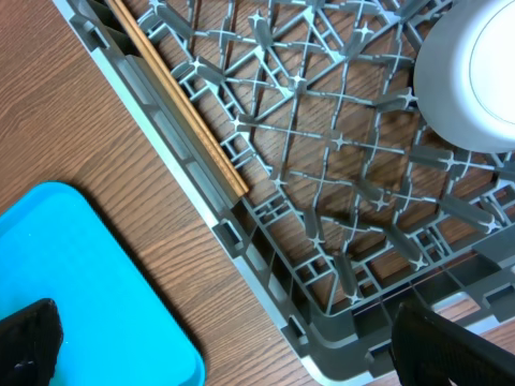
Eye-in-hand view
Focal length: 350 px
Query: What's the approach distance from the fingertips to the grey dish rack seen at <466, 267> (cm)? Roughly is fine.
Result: Around 18 centimeters to go.
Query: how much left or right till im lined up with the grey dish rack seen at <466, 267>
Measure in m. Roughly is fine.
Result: 0.21 meters right to line up with the grey dish rack seen at <466, 267>.
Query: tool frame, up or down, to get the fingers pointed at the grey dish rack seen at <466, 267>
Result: For pointing at the grey dish rack seen at <466, 267>, the required vertical shift in the gripper's own frame is down.
